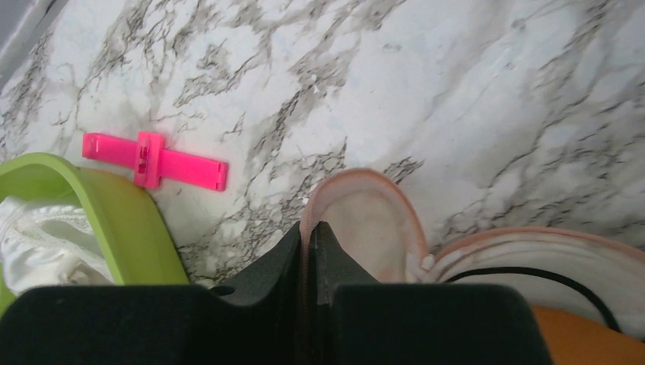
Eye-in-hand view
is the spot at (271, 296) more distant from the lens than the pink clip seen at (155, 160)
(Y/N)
N
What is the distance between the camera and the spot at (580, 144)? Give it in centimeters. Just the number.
20
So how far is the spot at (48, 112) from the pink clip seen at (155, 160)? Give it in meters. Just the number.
0.17
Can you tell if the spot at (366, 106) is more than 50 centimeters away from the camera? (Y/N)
N
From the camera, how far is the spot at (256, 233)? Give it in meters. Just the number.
0.28
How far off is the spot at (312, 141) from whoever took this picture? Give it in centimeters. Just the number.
26
